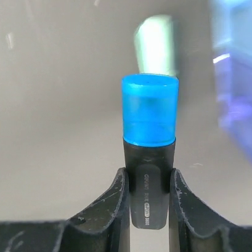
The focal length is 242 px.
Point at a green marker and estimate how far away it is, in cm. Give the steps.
Position in the image: (156, 45)
Edges: (134, 48), (174, 44)
Size in the image = sqrt((174 - 134)^2 + (48 - 44)^2) = 40 px
True size ≈ 3.1 cm
Depth = focal length * true size / size in the image = 242 * 3.1 / 40 = 18.8 cm
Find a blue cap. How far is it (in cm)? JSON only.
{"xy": [149, 140], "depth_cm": 11.8}
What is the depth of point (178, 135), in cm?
22.7
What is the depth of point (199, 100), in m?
0.21
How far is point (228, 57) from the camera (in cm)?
18.7
